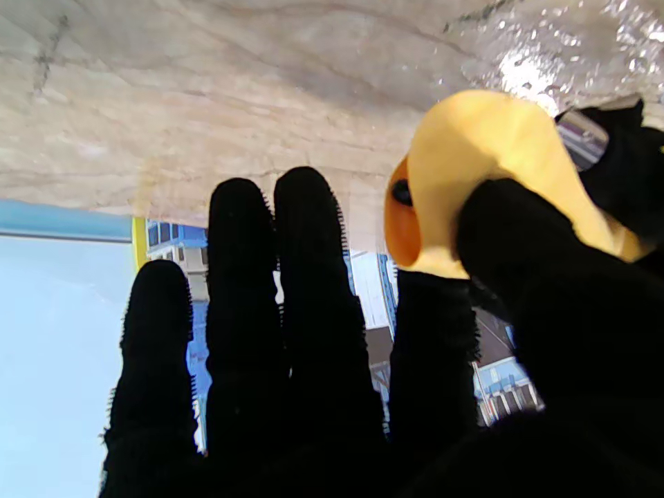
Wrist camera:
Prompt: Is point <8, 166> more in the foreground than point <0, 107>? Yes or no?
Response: no

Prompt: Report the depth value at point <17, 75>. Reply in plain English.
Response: Along the camera's viewing axis, point <17, 75> is 16.1 centimetres out.

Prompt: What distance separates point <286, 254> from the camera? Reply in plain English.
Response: Point <286, 254> sits 11.1 centimetres from the camera.

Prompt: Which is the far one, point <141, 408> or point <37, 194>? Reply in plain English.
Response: Of point <141, 408> and point <37, 194>, the one with the larger depth is point <37, 194>.

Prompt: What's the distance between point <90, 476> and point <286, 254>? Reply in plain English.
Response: Point <286, 254> lies at a distance from point <90, 476> of about 29.2 centimetres.

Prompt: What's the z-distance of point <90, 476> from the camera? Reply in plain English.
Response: Looking through the camera, point <90, 476> is about 27.9 centimetres away.

